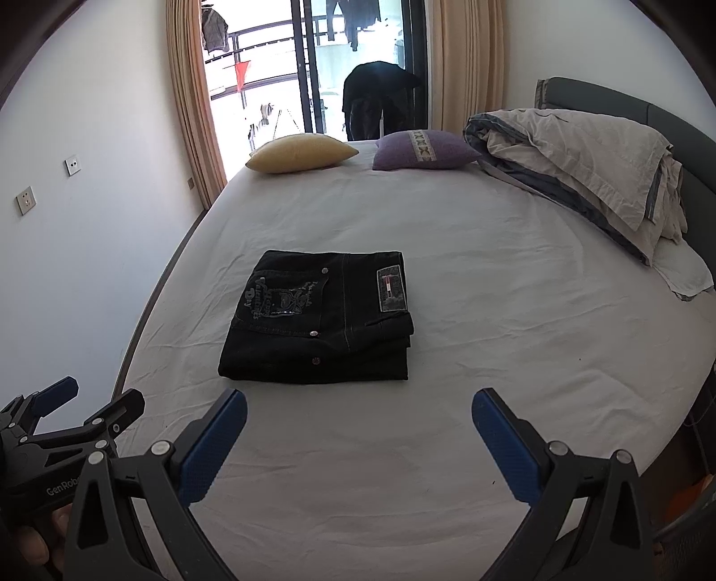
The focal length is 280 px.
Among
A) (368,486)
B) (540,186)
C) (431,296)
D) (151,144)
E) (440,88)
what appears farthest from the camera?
(440,88)

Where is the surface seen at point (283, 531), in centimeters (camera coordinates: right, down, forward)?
(-7.7, 22.3, 20.4)

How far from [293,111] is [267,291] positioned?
3231 millimetres

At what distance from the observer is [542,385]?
0.302m

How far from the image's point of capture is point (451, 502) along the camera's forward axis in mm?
220

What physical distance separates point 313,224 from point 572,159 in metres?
0.838

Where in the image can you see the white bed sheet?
(492, 312)

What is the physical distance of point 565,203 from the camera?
0.697 meters

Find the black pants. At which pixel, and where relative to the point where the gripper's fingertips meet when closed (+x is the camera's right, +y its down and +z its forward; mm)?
(320,317), offset (-52, -28, 232)

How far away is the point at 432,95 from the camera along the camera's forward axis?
1742 mm

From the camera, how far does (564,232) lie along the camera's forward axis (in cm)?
58.0

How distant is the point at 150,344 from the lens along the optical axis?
36.4cm

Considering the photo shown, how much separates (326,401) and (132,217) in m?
1.670

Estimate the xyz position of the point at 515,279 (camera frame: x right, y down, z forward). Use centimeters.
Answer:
(28.9, -5.8, 44.9)

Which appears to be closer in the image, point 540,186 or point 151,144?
point 540,186

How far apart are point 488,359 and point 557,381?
11.3 cm

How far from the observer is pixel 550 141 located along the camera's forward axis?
616mm

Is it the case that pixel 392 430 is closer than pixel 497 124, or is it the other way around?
pixel 392 430

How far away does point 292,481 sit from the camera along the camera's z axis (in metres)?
0.243
